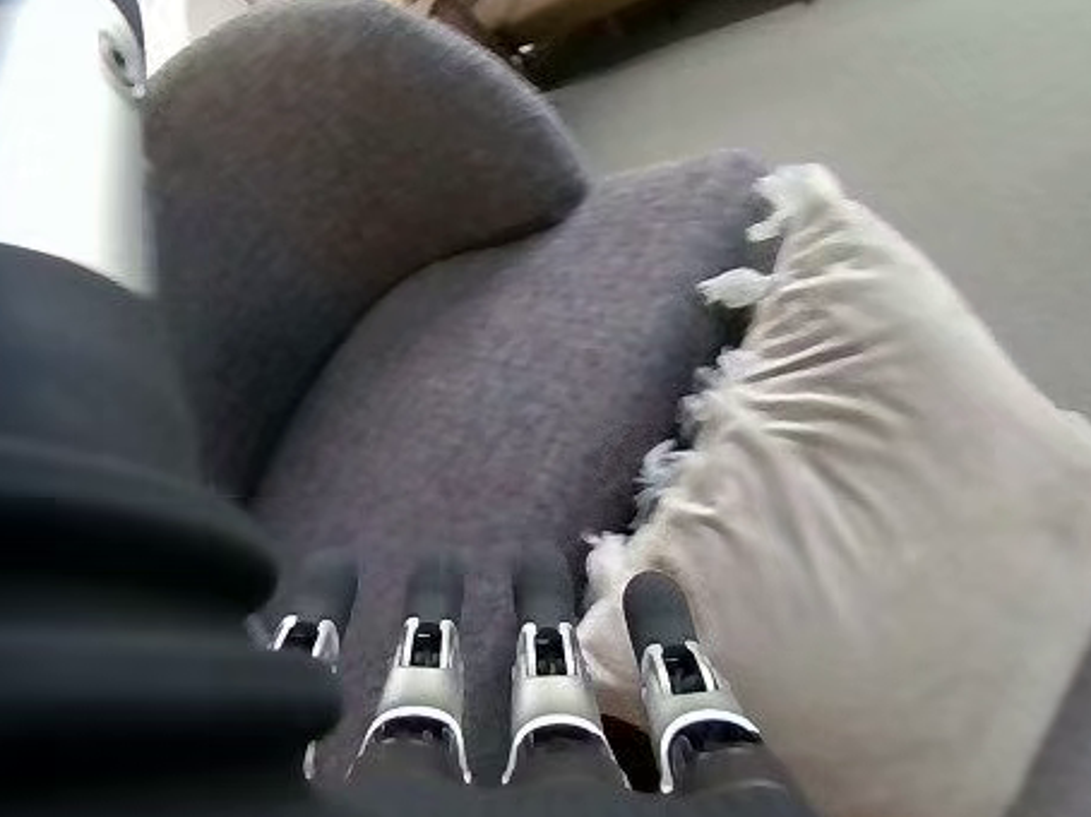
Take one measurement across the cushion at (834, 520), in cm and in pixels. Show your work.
Real span ≈ 32.9 cm
Edges: (695, 446), (1083, 653)
Apparent span = √((1083 − 695)² + (653 − 446)²) = 440 px
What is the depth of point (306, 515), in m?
0.830
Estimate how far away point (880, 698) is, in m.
0.493
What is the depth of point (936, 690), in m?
0.505
